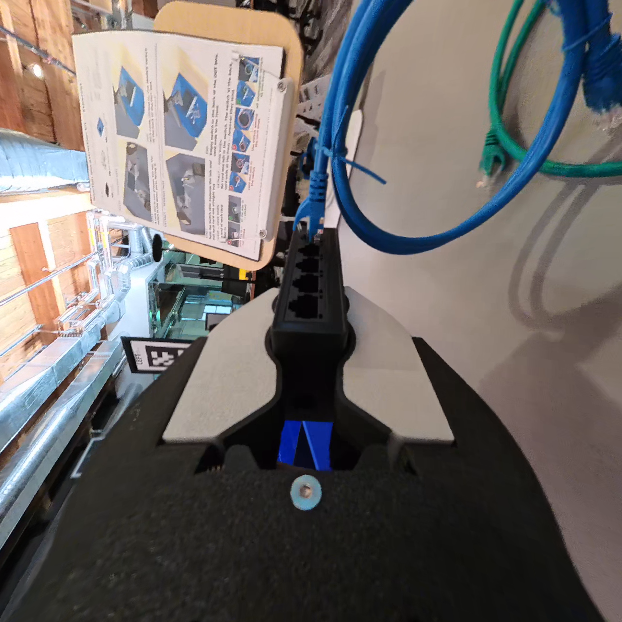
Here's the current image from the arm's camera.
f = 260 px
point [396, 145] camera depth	0.311 metres
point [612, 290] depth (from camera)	0.125 metres
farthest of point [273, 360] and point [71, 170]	Point [71, 170]
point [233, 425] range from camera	0.064 metres
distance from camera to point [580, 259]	0.137 metres
